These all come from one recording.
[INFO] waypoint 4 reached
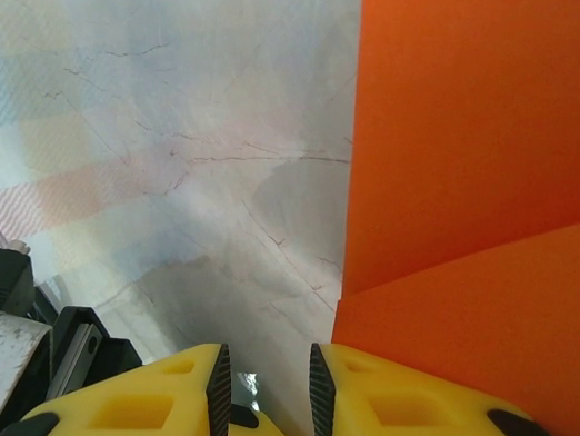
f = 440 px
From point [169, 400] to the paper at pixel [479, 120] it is 6.2 centimetres.
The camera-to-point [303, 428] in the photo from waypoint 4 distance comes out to 14.0 centimetres.
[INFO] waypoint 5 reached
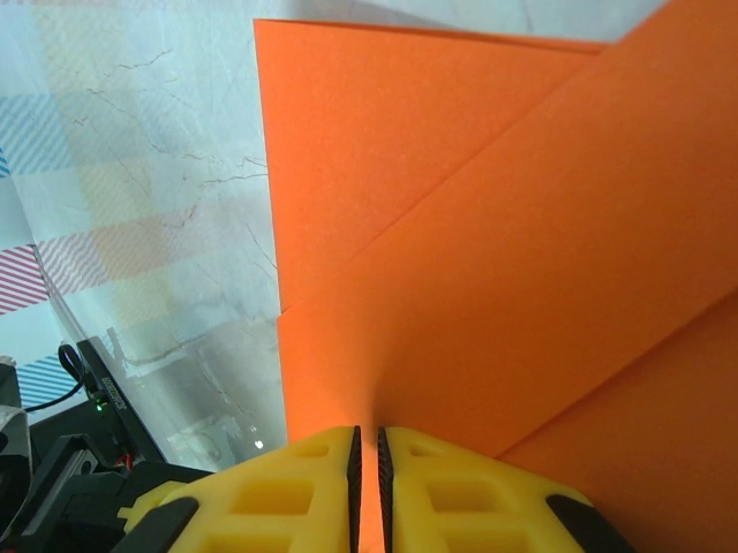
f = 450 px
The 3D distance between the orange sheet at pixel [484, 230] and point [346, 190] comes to 2.8 centimetres.
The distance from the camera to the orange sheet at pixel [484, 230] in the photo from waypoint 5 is 5.9 centimetres.
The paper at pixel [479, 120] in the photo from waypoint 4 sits 6.1 centimetres from the camera.
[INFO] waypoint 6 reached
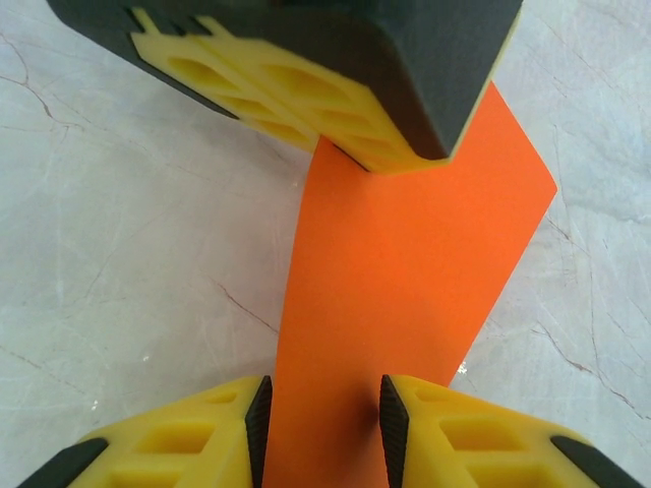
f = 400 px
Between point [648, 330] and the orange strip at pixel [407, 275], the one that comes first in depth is the orange strip at pixel [407, 275].
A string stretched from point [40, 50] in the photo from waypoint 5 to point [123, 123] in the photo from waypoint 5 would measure 10.1 centimetres.
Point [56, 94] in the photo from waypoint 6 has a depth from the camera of 11.4 centimetres.
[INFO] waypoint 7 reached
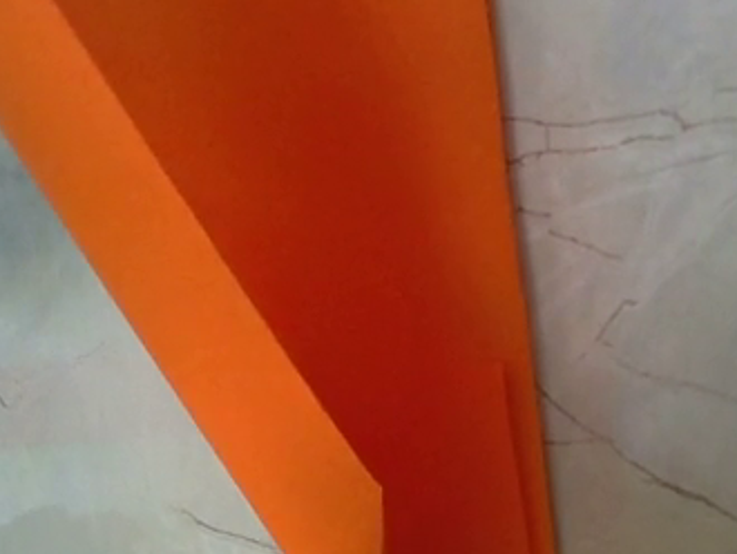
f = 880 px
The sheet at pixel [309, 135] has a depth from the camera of 8.5 centimetres.
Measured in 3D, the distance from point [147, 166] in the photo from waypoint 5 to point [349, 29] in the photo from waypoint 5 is 11.3 centimetres.
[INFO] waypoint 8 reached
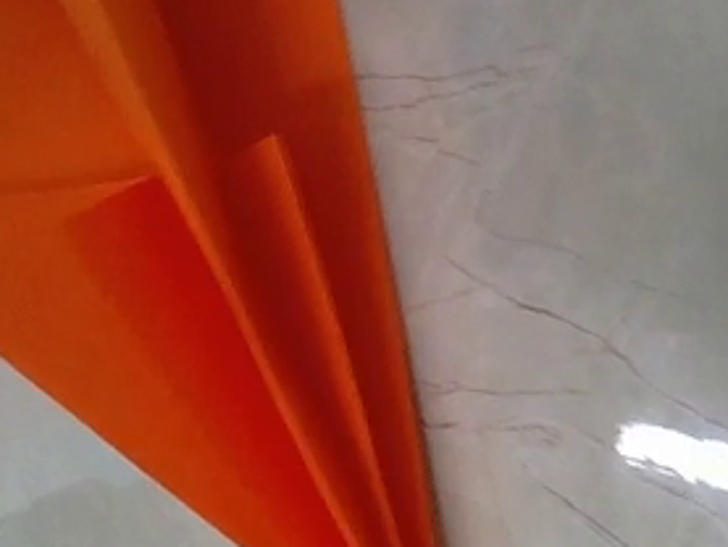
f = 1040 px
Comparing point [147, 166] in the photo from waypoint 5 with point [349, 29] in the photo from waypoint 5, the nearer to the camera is point [349, 29] in the photo from waypoint 5.
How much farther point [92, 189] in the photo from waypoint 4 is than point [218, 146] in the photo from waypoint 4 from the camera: 8.8 centimetres.
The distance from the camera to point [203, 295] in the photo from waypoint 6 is 11.2 centimetres.
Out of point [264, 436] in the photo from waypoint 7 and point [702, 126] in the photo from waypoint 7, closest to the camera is point [702, 126] in the photo from waypoint 7.
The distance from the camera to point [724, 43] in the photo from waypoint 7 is 6.9 centimetres.
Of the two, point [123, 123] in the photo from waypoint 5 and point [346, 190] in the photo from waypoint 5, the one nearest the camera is point [346, 190] in the photo from waypoint 5.
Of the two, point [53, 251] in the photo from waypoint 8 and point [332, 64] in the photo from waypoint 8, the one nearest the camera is point [332, 64] in the photo from waypoint 8.
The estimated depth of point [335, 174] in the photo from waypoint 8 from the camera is 15.2 centimetres.
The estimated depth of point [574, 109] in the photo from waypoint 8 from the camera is 12.3 centimetres.
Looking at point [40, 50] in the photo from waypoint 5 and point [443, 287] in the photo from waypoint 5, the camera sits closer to point [443, 287] in the photo from waypoint 5.
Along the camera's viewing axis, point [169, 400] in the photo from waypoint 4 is 6.8 centimetres out.
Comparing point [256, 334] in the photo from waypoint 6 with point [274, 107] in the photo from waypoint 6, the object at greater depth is point [256, 334] in the photo from waypoint 6.
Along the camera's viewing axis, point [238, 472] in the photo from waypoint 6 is 6.3 centimetres out.
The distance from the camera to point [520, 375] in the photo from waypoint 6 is 14.0 centimetres.
